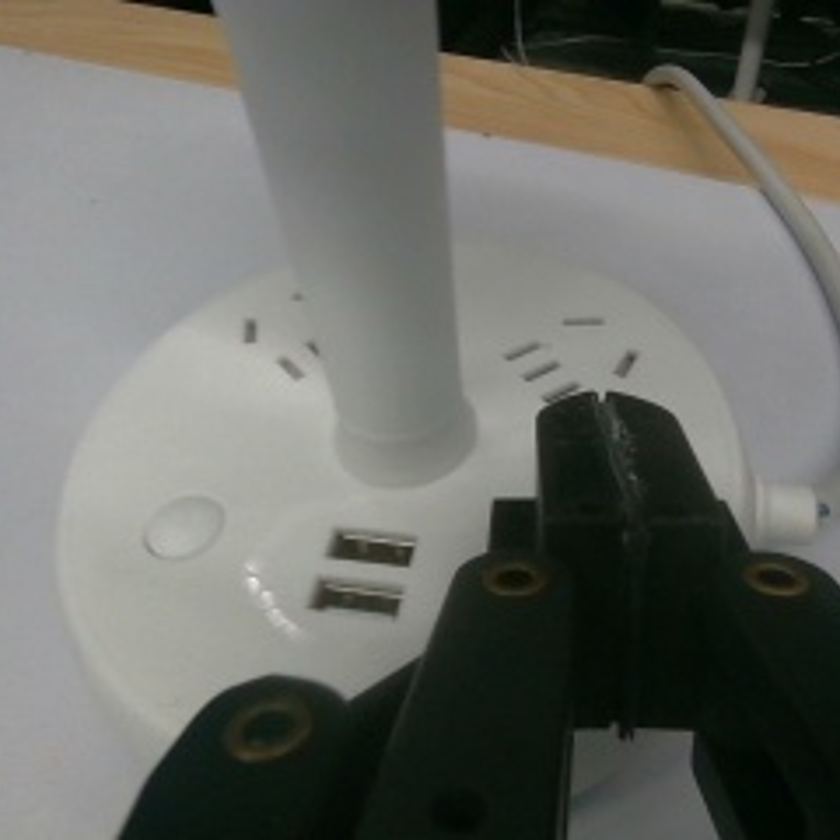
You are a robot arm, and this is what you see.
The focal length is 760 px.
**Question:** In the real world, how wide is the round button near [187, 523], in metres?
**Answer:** It's about 0.012 m across.

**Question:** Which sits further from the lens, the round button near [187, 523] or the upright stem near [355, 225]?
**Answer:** The round button is farther.

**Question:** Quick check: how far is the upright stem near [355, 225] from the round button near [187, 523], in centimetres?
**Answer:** 5.9 cm

